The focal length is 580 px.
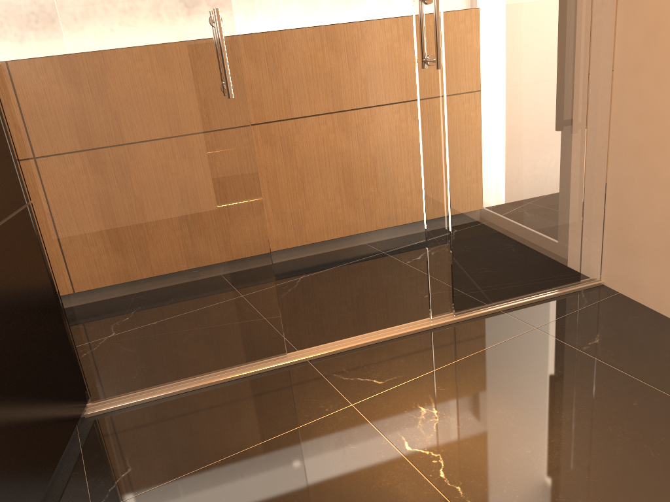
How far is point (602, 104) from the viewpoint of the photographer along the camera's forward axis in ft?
9.03

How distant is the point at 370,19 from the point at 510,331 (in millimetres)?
2058

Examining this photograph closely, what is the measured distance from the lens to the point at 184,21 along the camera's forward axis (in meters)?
2.13

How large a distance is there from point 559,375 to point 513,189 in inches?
34.9

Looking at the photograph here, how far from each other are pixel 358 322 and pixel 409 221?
1270mm

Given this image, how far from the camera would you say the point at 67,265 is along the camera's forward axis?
2280mm

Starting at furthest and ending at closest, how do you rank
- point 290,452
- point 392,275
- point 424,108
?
point 392,275 → point 424,108 → point 290,452

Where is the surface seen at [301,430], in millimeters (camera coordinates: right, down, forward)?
(-129, 689, 2224)

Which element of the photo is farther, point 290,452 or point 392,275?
point 392,275

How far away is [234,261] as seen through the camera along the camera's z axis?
248 centimetres

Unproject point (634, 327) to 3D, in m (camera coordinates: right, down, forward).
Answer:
(1.37, 0.35, 2.66)

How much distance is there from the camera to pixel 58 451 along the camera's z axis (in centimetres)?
213

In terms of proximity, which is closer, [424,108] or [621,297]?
[424,108]

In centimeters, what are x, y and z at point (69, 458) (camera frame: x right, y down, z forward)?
(-102, 79, 222)

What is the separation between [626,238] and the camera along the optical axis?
2862mm

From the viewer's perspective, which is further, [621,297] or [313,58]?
[313,58]

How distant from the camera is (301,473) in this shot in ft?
6.58

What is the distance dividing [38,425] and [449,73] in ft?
6.85

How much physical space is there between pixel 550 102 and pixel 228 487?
2.13 meters

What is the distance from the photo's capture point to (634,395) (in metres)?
2.21

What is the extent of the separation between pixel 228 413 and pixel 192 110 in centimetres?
122

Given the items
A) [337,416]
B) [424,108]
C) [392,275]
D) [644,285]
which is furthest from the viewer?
[392,275]

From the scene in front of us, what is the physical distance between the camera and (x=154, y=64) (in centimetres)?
215
